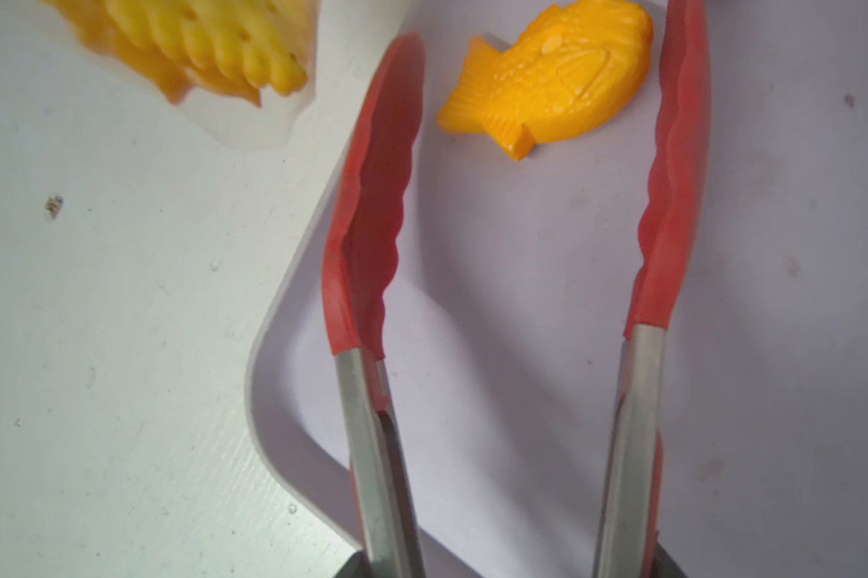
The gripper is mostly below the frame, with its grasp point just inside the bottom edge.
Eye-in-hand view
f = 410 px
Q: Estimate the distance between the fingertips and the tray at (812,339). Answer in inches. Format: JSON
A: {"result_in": 4.2}
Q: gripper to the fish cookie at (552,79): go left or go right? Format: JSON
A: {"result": "right"}
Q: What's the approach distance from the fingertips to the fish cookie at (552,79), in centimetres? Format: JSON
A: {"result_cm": 7.5}
